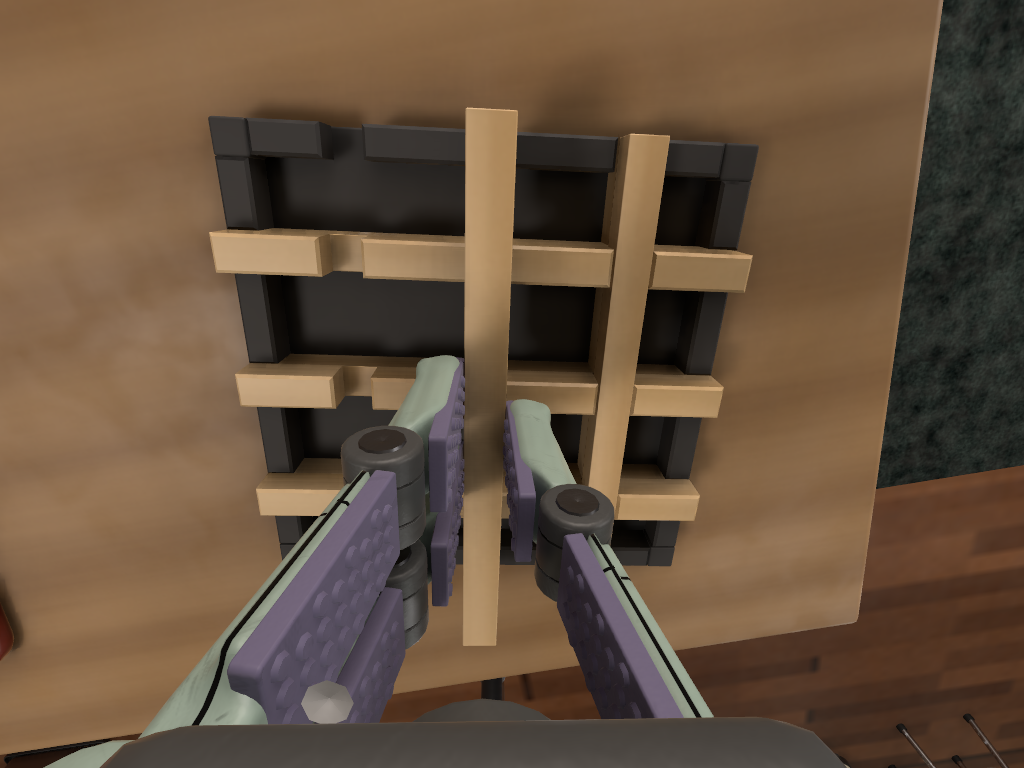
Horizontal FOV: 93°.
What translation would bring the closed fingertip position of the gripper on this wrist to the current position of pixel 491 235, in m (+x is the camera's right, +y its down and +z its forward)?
(0.003, -0.056, -0.010)

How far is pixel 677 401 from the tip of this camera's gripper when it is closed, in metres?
0.080

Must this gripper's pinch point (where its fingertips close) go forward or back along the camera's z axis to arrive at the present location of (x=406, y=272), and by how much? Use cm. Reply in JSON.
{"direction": "forward", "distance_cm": 2.2}

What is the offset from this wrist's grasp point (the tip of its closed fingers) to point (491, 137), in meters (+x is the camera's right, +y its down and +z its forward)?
(0.003, -0.077, -0.018)

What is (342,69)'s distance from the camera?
15.7 centimetres

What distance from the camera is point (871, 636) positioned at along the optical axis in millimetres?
1401

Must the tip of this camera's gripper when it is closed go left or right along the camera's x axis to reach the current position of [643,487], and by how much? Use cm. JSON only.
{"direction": "right", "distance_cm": 6.0}

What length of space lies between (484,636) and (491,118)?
0.163 meters

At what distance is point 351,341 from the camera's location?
0.609 ft

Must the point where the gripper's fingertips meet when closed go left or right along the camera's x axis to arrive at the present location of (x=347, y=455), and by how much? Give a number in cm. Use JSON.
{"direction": "left", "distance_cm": 2.1}

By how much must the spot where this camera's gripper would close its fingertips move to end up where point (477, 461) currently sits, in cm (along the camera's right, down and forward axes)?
(-0.3, 0.4, 1.5)

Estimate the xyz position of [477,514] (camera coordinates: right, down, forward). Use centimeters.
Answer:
(-1.1, 4.1, 15.3)

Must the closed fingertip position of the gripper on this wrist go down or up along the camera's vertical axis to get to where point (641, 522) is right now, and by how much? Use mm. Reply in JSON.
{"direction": "down", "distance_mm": 44}

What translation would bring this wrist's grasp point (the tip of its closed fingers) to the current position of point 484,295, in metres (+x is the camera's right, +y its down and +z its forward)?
(0.000, -0.043, -0.004)

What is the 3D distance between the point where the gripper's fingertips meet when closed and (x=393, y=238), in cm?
7.6

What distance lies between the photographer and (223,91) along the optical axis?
0.518 feet

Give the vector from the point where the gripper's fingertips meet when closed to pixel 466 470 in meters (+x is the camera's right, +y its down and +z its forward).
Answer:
(-0.006, 0.007, 0.016)

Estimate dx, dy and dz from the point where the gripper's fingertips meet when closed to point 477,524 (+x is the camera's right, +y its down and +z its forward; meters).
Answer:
(-0.003, 0.025, 0.023)
